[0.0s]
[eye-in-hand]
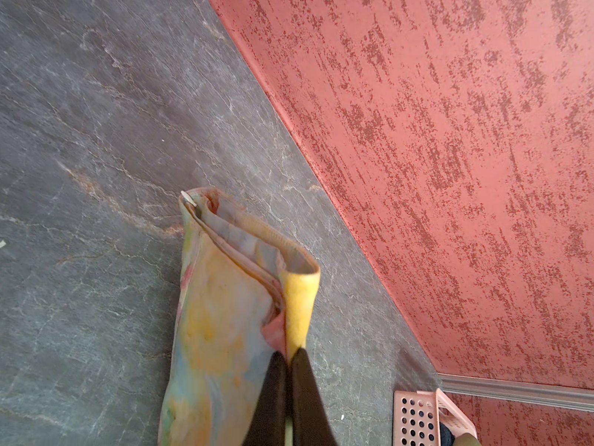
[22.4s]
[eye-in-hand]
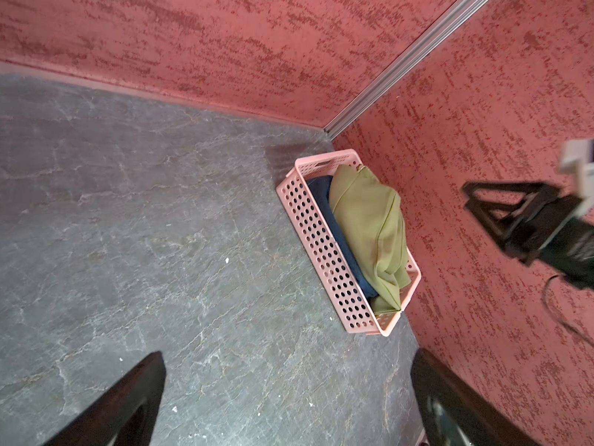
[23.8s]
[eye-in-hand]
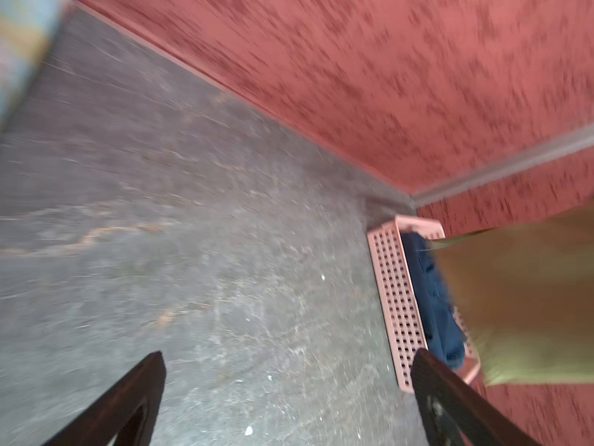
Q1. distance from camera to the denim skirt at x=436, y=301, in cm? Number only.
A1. 52.3

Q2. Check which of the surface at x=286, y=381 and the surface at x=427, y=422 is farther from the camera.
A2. surface at x=286, y=381

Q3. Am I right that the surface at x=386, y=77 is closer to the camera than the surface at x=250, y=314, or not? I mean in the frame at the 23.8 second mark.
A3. No

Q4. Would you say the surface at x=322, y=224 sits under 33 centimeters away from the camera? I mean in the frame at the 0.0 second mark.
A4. No

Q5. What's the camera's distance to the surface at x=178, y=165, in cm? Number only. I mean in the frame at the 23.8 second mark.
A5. 34.1

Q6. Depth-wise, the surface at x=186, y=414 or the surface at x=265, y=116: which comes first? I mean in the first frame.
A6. surface at x=186, y=414

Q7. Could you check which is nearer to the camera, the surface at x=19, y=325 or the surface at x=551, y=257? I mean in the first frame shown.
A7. surface at x=19, y=325

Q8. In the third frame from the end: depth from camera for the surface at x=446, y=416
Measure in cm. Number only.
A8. 52.4

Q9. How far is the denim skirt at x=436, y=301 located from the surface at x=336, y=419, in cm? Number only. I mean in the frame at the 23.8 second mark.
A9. 28.9

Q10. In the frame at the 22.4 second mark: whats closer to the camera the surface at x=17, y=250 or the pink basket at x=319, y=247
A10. surface at x=17, y=250

